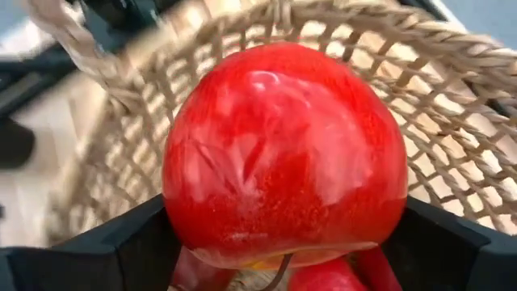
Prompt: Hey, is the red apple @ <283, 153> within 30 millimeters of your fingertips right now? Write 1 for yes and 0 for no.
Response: 0

